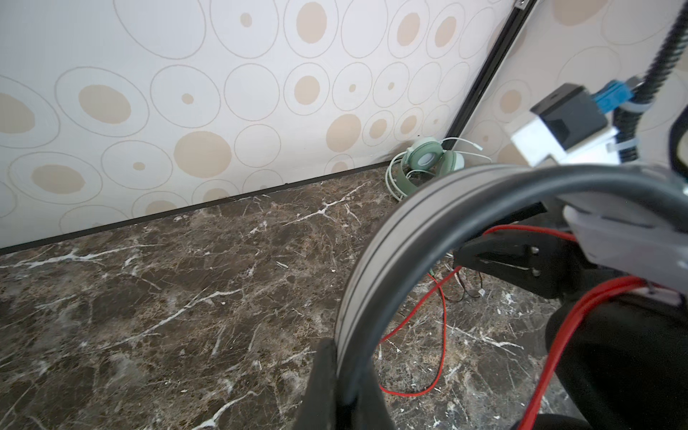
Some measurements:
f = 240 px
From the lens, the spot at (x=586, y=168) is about 6.4 cm away.
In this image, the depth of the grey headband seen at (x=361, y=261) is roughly 8.4 cm.
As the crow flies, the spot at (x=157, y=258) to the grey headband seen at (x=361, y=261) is 51.0 cm.
